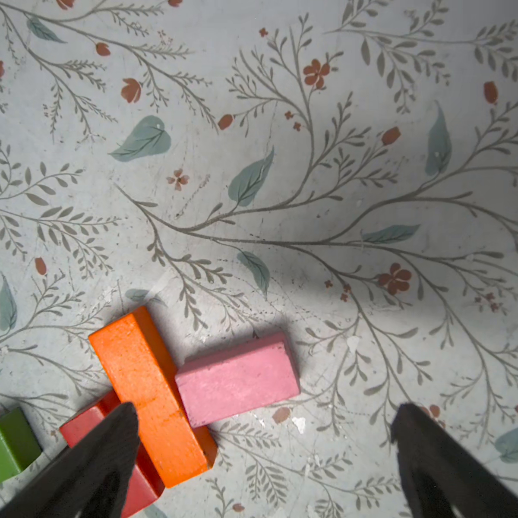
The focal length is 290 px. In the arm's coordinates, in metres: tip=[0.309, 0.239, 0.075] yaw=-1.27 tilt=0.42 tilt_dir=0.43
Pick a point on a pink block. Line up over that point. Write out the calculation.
Pink block: at (241, 378)
Where the gripper would land: (278, 358)
Offset right in the picture: about -0.019 m
Offset up in the picture: about -0.011 m
Picture right, in the arm's axes = (cos(yaw), sin(yaw)) = (cos(-1.27), sin(-1.27)) = (0.296, -0.955)
Picture up, in the arm's axes = (-sin(yaw), cos(yaw)) = (0.955, 0.296)
Move = offset right * picture right + offset up * picture up = -0.019 * (0.296, -0.955) + (-0.011) * (0.955, 0.296) = (-0.016, 0.015) m
Goal = tip + move = (0.309, 0.239) + (-0.016, 0.015) = (0.293, 0.254) m
Length of the move = sqrt((-0.016)^2 + 0.015^2) = 0.022 m
Lined up before moving (within 0.02 m)? 0.022 >= 0.02, so no
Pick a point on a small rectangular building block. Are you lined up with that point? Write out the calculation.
Small rectangular building block: at (131, 351)
Where the gripper would land: (278, 358)
Offset right in the picture: about -0.076 m
Offset up in the picture: about 0.001 m
Picture right, in the arm's axes = (cos(yaw), sin(yaw)) = (cos(-1.27), sin(-1.27)) = (0.296, -0.955)
Picture up, in the arm's axes = (-sin(yaw), cos(yaw)) = (0.955, 0.296)
Move = offset right * picture right + offset up * picture up = -0.076 * (0.296, -0.955) + 0.001 * (0.955, 0.296) = (-0.022, 0.073) m
Goal = tip + move = (0.309, 0.239) + (-0.022, 0.073) = (0.287, 0.312) m
Length of the move = sqrt((-0.022)^2 + 0.073^2) = 0.076 m
Lined up (within 0.02 m)? 0.076 >= 0.02, so no
